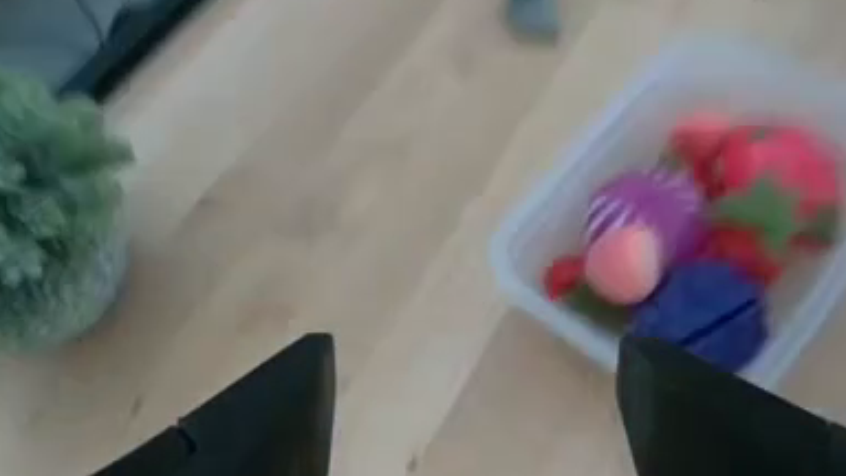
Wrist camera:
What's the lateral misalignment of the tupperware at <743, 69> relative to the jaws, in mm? 143 mm right
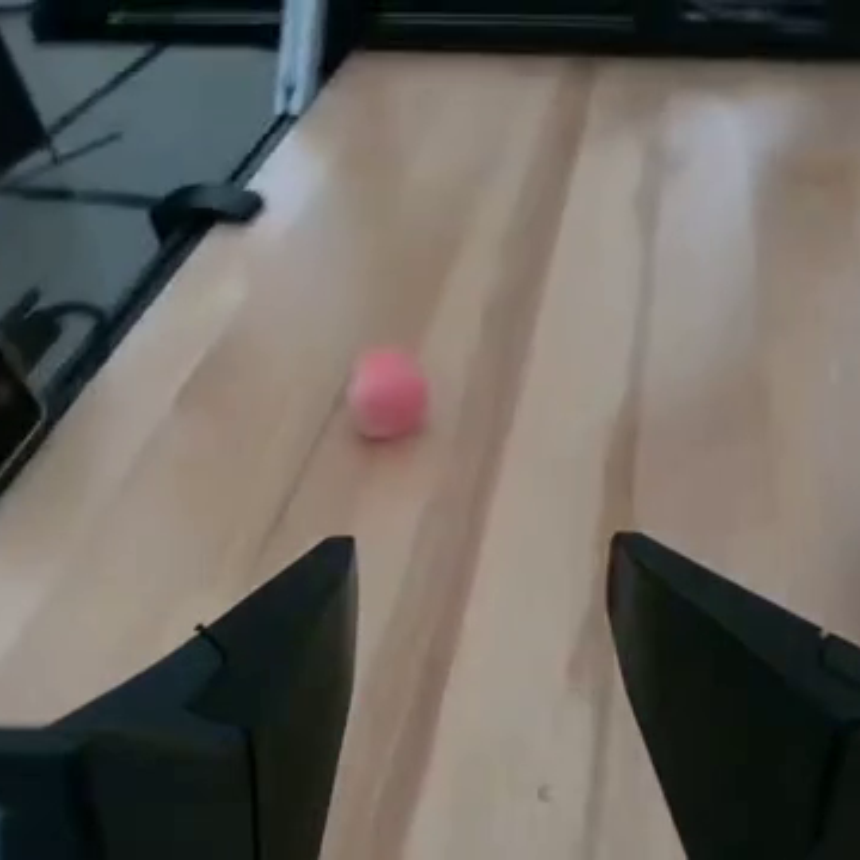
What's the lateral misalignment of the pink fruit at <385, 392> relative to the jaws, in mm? 19 mm left
